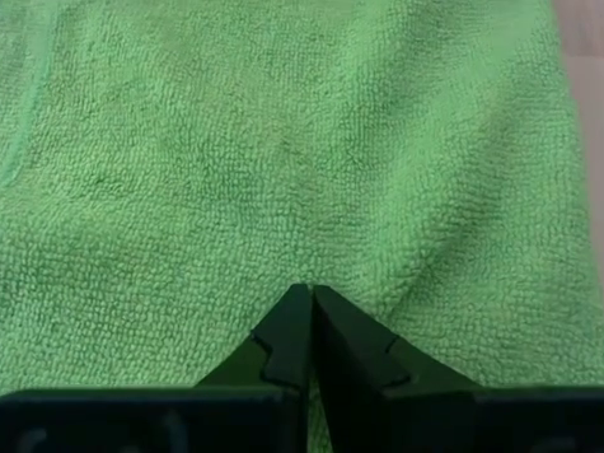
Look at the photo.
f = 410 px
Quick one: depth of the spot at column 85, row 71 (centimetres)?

13.7 cm.

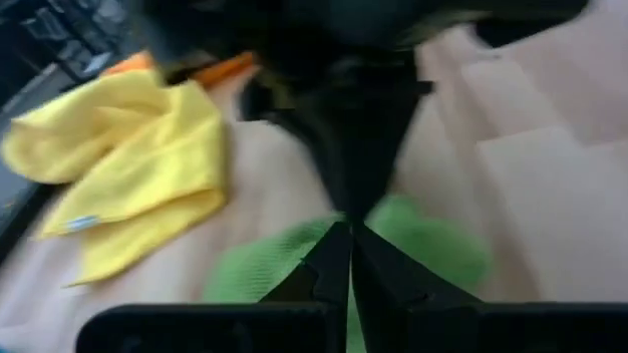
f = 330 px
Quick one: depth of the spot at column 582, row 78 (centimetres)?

17.7 cm.

